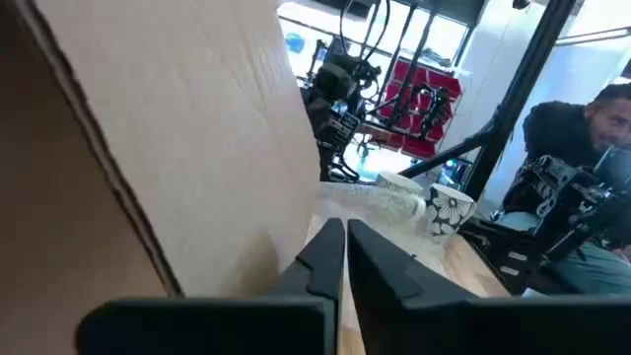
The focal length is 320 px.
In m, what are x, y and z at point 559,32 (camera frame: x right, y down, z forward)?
(0.476, -0.293, 0.623)

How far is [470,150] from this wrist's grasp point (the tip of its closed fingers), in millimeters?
746

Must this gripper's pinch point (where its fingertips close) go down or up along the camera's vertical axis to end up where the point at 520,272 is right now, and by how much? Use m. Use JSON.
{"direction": "down", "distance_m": 0.218}

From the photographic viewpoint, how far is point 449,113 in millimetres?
3382

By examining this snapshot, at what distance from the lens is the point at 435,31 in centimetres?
333.9

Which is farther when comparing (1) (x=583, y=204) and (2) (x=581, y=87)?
(2) (x=581, y=87)

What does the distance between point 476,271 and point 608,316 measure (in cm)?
51.8

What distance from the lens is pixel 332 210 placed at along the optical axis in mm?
534

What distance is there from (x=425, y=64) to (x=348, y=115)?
3031 millimetres

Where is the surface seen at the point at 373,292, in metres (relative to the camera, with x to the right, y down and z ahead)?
(0.013, 0.026, 0.073)

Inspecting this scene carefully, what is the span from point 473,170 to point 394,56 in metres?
2.85

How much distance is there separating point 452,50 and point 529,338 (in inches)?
153.55

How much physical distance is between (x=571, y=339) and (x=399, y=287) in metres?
0.03

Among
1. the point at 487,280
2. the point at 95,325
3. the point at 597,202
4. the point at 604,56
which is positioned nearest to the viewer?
the point at 95,325

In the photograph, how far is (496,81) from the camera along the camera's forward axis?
3.35 m

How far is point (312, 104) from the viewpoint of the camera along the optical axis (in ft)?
1.80

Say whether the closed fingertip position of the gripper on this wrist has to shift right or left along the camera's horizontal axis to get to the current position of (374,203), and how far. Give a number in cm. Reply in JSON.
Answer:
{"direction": "right", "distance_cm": 9.8}

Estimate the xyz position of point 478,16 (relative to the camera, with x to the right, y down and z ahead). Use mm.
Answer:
(1700, -1740, 3345)

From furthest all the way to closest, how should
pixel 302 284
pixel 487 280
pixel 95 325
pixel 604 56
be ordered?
pixel 604 56 > pixel 487 280 > pixel 302 284 > pixel 95 325

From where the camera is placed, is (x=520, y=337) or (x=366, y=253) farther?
(x=366, y=253)

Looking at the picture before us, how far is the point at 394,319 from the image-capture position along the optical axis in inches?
2.36

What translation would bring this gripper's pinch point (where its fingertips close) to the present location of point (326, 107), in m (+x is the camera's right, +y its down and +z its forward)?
(0.005, -0.146, 0.447)

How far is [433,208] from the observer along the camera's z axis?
0.63 meters

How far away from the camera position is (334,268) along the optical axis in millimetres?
70

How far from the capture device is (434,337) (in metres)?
0.04

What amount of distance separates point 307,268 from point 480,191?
779 mm

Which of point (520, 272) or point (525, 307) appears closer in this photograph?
point (525, 307)
